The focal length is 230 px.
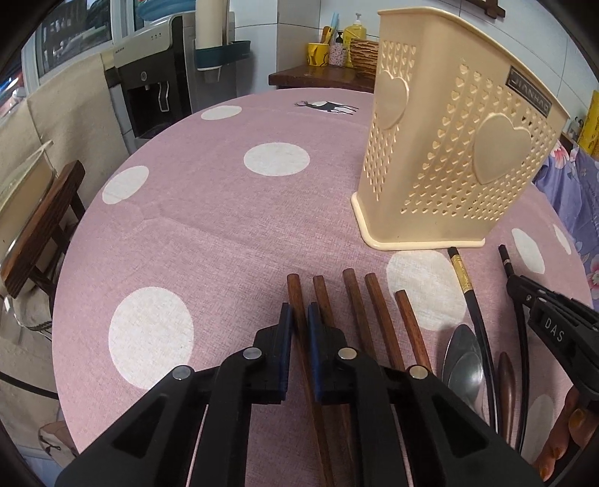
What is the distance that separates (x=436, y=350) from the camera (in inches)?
4.57

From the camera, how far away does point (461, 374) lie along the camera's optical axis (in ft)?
0.30

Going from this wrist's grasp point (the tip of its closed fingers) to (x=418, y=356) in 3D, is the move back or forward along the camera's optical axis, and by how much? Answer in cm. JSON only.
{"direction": "back", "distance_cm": 2.0}

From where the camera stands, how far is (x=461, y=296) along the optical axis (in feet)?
0.45

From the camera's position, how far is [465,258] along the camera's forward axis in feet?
0.52

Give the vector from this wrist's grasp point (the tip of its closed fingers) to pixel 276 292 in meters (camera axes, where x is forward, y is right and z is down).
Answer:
(0.007, -0.014, -0.010)

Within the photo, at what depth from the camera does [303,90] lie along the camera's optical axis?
0.40 metres

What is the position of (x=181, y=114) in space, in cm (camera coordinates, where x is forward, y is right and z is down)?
(50.8, -34.0, -39.2)

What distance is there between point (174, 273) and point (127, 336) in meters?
0.06

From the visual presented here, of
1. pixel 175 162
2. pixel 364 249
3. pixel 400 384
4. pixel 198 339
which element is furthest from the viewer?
pixel 175 162

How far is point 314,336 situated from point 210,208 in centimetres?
13.9

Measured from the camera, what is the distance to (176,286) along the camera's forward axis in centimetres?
13.6

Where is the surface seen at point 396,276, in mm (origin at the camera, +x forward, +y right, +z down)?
(147, 66, 17)

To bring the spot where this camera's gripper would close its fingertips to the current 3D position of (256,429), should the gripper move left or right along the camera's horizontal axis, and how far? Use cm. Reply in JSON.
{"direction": "left", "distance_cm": 2.2}

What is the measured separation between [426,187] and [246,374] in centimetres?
13.0

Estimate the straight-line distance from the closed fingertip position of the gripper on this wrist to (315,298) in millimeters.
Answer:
13

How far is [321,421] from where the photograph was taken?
9.4cm

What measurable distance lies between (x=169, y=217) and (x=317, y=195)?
129mm

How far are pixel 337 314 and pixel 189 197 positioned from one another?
16.0 centimetres

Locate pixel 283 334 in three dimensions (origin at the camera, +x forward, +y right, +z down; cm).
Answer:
(9.0, -0.7, 3.4)

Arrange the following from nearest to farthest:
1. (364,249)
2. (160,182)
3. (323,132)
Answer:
1. (364,249)
2. (160,182)
3. (323,132)

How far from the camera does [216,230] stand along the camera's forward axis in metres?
0.17

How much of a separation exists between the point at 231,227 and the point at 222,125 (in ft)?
0.68

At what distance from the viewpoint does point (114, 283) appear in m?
0.13

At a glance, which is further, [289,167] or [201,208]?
[289,167]

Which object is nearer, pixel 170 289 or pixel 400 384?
pixel 400 384

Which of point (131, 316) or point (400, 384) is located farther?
point (131, 316)
